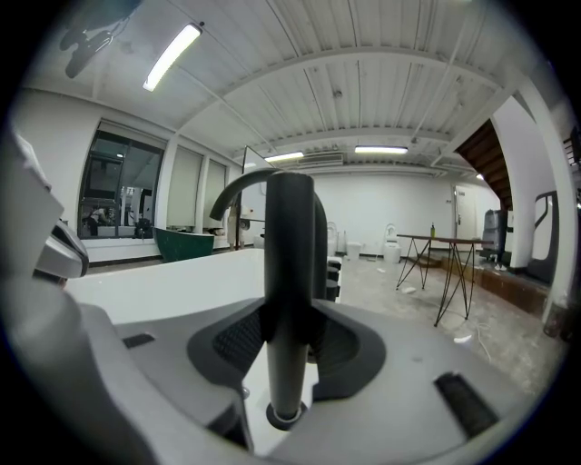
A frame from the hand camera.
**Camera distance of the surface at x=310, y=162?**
Roughly 3690 millimeters.

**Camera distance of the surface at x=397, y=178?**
Roughly 3355 millimeters.

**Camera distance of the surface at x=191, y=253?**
Roughly 2226 millimeters.

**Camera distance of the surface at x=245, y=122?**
Roughly 2266 millimeters.

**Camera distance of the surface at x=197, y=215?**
Roughly 3198 millimeters.

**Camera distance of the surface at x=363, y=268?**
Roughly 2667 millimeters.

